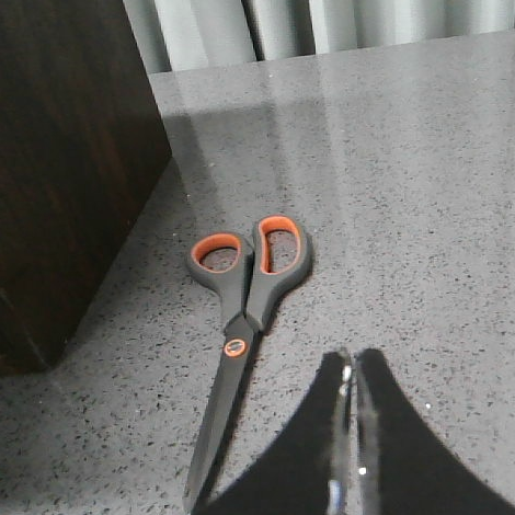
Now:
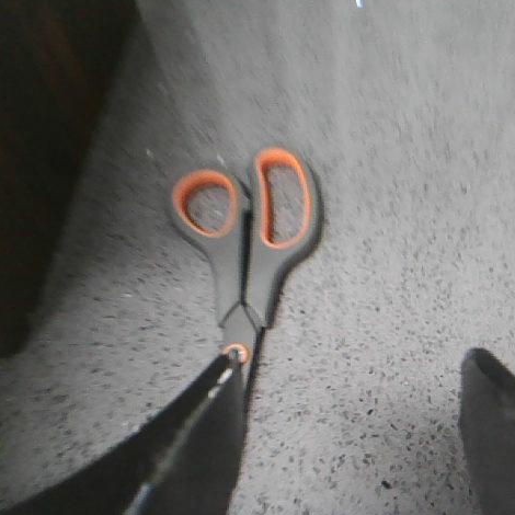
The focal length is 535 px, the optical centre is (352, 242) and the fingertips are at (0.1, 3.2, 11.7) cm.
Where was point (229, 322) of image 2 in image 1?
[231, 328]
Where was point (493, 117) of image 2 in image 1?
[452, 187]
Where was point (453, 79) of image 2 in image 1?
[418, 168]
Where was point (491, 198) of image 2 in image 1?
[454, 235]
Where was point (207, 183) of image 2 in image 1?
[219, 244]
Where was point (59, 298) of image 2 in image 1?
[91, 331]
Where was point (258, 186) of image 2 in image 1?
[259, 238]
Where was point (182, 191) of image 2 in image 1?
[198, 248]
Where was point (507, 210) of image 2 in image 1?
[468, 241]
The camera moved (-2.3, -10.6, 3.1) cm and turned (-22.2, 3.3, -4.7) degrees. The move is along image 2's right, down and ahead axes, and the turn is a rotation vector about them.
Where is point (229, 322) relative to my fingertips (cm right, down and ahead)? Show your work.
Same point in image 1: (231, 328)
Lens distortion: small
Without the rotation = (231, 328) rotated by (22.2, -3.3, 4.7) degrees = (197, 106)
Parallax in y = 106 - 322 = -216 px
Pixels from centre = 106 - 242 = -136 px
Depth = (focal length × move down - pixels from centre × move ahead) / parallax = (535 × (-10.6) - (-136) × 3.1) / (-216) = (-5671 - (-421.6)) / (-216) = -5249.4 / (-216) = 24.3 cm
Right of the camera = (x - centre x) × depth / focal length = (229 - 352) × 24.3 / 535 = -5.6 cm
Down from the camera = (y - centre y) × depth / focal length = (322 - 242) × 24.3 / 535 = 3.6 cm
Offset = (right, down, depth) - fingertips = (-5.6, 3.6, 24.3) - (0.1, 3.2, 11.7) = (-5.7, 0.4, 12.6) cm
If I closed now, would that point be between the fingertips? no
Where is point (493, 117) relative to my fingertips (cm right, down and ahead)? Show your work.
Same point in image 1: (452, 187)
Lens distortion: small
Without the rotation = (452, 187) rotated by (22.2, -3.3, 4.7) degrees = (444, -33)
Parallax in y = -33 - 117 = -150 px
Pixels from centre = -33 - 242 = -275 px
Depth = (focal length × move down - pixels from centre × move ahead) / parallax = (535 × (-10.6) - (-275) × 3.1) / (-150) = (-5671 - (-852.5)) / (-150) = -4818.5 / (-150) = 32.1 cm
Right of the camera = (x - centre x) × depth / focal length = (493 - 352) × 32.1 / 535 = 8.5 cm
Down from the camera = (y - centre y) × depth / focal length = (117 - 242) × 32.1 / 535 = -7.5 cm
Offset = (right, down, depth) - fingertips = (8.5, -7.5, 32.1) - (0.1, 3.2, 11.7) = (8.4, -10.7, 20.4) cm
If I closed now, would that point be between the fingertips? no
